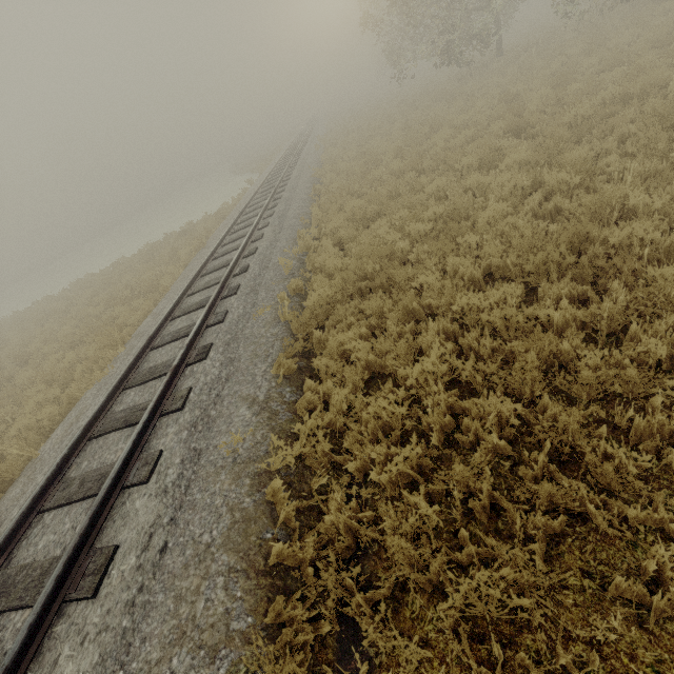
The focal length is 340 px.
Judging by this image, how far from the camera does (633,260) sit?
13.5ft

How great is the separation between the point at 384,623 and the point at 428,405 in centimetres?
216

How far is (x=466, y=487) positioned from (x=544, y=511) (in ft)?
2.17

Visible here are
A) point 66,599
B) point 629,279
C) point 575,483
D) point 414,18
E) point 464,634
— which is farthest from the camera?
point 414,18

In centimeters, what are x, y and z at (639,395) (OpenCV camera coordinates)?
(296, 57, 329)

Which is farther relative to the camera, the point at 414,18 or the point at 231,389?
the point at 414,18

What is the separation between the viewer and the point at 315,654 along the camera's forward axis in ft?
9.39

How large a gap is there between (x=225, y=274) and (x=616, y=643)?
9176 mm

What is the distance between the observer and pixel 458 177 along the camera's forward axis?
29.3 feet

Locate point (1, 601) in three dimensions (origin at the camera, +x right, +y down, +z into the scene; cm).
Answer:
(-379, 300, 381)

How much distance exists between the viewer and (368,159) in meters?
14.1

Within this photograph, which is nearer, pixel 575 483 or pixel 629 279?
pixel 575 483

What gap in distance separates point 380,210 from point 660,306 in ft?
24.0

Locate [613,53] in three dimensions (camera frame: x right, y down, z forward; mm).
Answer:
(8972, -9211, 10938)

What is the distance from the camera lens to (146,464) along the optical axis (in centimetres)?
460

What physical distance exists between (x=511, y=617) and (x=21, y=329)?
83.1 ft

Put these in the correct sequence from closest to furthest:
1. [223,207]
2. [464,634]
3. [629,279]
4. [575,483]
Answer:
[464,634], [575,483], [629,279], [223,207]

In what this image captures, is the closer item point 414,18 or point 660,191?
point 660,191

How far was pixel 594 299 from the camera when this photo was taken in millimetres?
4234
